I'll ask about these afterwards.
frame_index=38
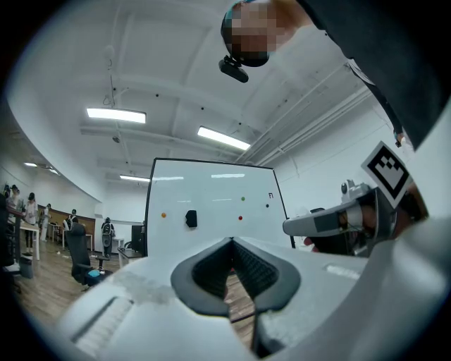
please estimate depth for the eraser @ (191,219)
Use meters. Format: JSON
{"estimate_m": 0.65}

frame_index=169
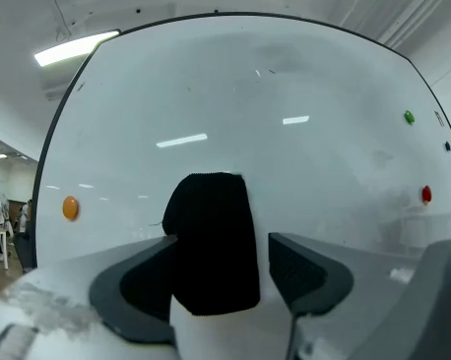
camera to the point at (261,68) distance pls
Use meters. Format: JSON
{"estimate_m": 0.18}

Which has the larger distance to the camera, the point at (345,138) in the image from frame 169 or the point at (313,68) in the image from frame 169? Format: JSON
{"estimate": "point at (313,68) in the image from frame 169"}

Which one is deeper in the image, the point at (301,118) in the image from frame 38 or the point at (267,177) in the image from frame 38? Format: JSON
{"estimate": "point at (301,118) in the image from frame 38"}

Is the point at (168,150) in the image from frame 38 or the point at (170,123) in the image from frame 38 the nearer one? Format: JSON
{"estimate": "point at (170,123) in the image from frame 38"}

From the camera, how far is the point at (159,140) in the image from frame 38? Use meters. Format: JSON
{"estimate_m": 2.60}

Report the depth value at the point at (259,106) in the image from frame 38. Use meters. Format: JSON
{"estimate_m": 2.16}

